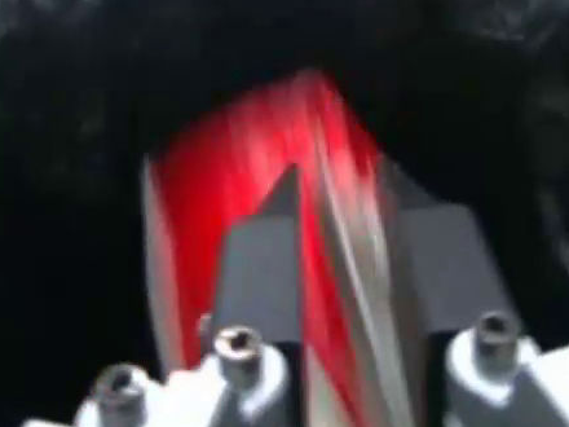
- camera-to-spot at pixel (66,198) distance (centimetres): 20.5
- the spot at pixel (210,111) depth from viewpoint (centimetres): 20.0
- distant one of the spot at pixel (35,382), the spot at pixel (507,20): spot at pixel (35,382)
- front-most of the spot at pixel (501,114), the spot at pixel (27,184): spot at pixel (501,114)
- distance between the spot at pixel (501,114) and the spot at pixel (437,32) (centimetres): 2.4
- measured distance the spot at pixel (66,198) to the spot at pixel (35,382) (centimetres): 4.9
